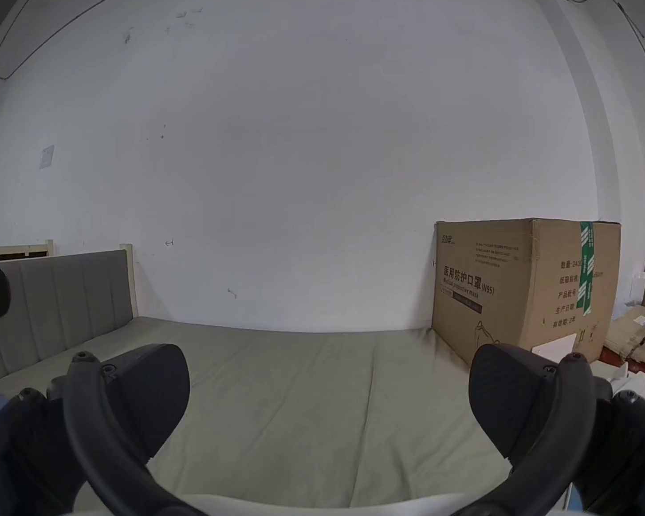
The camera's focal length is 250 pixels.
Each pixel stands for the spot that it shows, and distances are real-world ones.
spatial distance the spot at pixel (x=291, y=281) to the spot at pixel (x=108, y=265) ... 34.7 inches
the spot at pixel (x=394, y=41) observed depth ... 37.4 inches
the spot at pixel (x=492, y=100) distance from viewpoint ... 38.2 inches
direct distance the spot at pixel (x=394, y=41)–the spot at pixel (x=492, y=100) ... 24.8 inches
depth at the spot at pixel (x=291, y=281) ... 43.3 inches
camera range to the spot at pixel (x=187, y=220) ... 42.1 inches
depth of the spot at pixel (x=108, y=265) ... 35.5 inches
